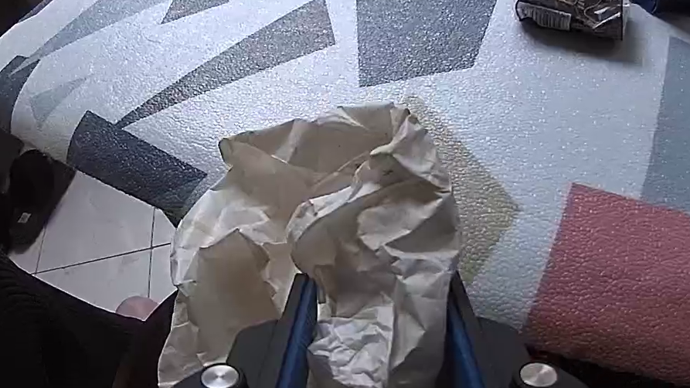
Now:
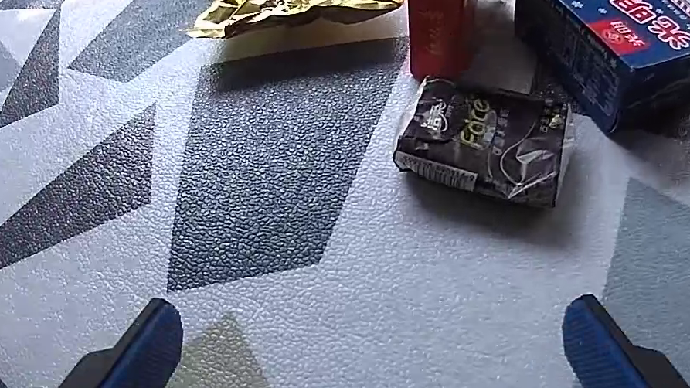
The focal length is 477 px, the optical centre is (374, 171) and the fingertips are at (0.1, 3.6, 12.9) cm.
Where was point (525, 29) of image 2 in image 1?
out of view
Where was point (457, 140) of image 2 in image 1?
out of view
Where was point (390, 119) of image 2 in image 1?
[504, 0]
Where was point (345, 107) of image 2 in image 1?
out of view
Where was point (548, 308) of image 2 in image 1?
[630, 92]
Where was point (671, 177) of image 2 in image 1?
out of view
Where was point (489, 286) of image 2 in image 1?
[588, 80]
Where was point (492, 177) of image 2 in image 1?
[580, 17]
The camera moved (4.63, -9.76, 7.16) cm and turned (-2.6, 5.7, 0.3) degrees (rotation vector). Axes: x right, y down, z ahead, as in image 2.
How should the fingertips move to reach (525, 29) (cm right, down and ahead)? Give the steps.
Match in image 1: out of view, so can't triangulate
Depth ≈ 23.3 cm
Right of the camera ≈ 7.9 cm
Down from the camera ≈ -7.4 cm
From the fingertips = (right, down, depth) - fingertips = (7.9, -7.4, 23.3) - (0.1, 3.6, 12.9) = (7.8, -11.0, 10.4) cm
If I closed now, would that point be between the fingertips? no
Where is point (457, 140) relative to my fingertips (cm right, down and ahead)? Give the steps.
Match in image 1: out of view, so can't triangulate
Depth ≈ 17.6 cm
Right of the camera = (x - centre x) * depth / focal length = (457 - 374) * 17.6 / 477 = 3.1 cm
Down from the camera = (y - centre y) * depth / focal length = (140 - 171) * 17.6 / 477 = -1.1 cm
From the fingertips = (right, down, depth) - fingertips = (3.1, -1.1, 17.6) - (0.1, 3.6, 12.9) = (3.0, -4.7, 4.7) cm
If I closed now, would that point be between the fingertips? no
